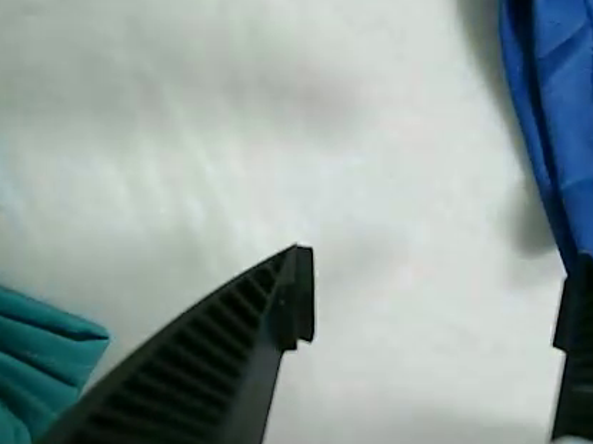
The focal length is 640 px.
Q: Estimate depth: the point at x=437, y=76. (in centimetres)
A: 14.7 centimetres
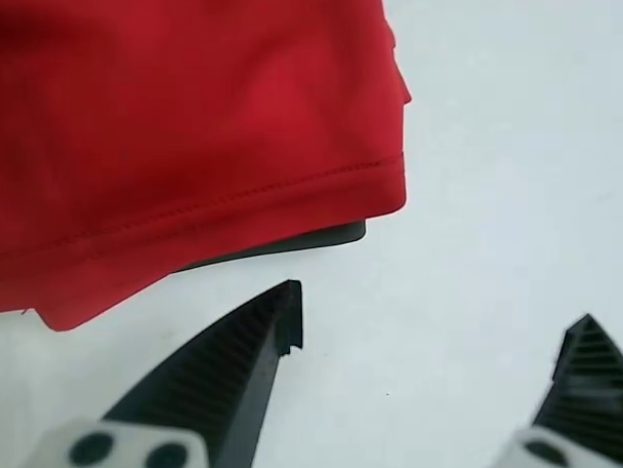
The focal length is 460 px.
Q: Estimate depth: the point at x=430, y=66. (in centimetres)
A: 18.1 centimetres
